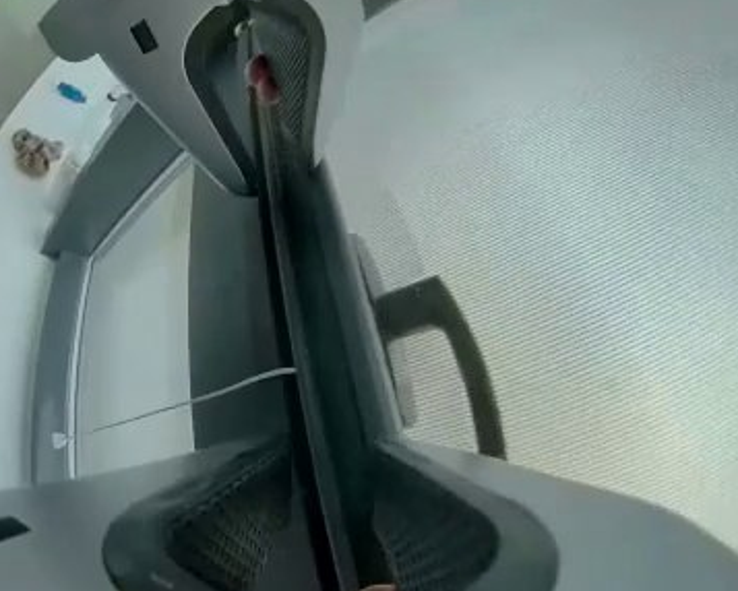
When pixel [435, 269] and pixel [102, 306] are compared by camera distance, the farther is pixel [102, 306].
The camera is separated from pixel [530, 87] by 21.0 centimetres.
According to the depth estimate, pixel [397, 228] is 22.6 centimetres from the camera.
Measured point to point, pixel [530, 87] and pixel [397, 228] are 16.0 centimetres apart.
